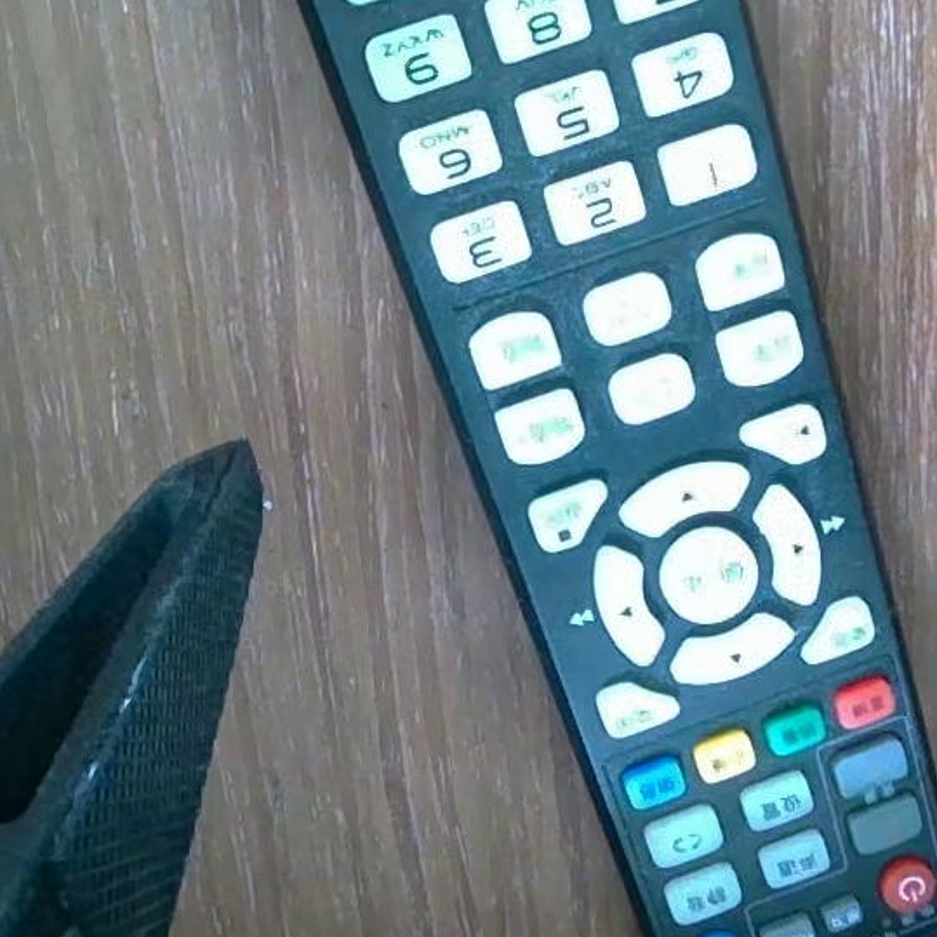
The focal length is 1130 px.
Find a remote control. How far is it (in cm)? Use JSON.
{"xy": [525, 19], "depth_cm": 12.6}
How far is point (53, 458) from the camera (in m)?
0.153
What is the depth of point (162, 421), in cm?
15.4
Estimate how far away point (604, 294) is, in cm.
13.8
